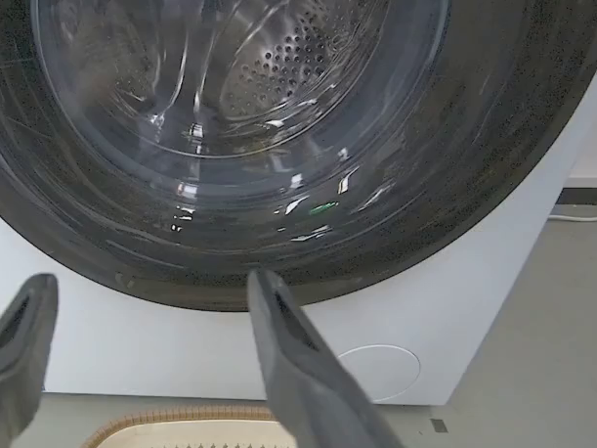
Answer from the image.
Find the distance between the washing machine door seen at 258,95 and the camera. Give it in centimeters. 45.1
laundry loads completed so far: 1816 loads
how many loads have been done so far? 1816 loads have been done so far.
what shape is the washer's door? it's round.
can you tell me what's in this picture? a close view of a white front-loading washing machine with a dark-rimmed glass door, with two grey gripper fingers in front and part of a woven-edged basket or tray on the floor below.
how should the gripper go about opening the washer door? grip the rim and pull gently
